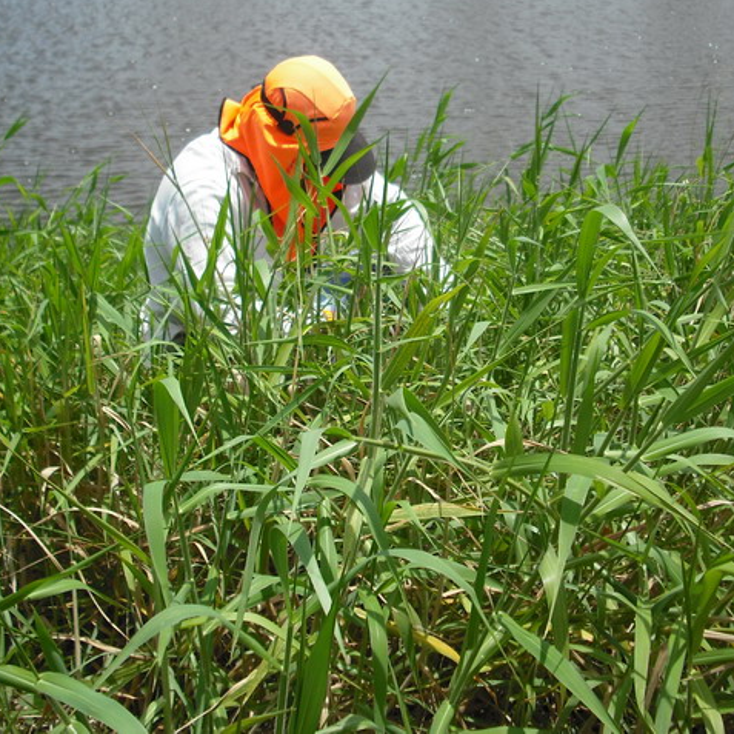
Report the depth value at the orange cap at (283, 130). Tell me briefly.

Somewhere near 2.46 meters.

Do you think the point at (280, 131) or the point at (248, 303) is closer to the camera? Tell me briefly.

The point at (248, 303).

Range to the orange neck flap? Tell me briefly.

Approximately 2.47 meters.

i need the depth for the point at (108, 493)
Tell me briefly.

About 1.93 meters.

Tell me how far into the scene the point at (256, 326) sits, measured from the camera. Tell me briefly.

Somewhere near 1.91 meters.

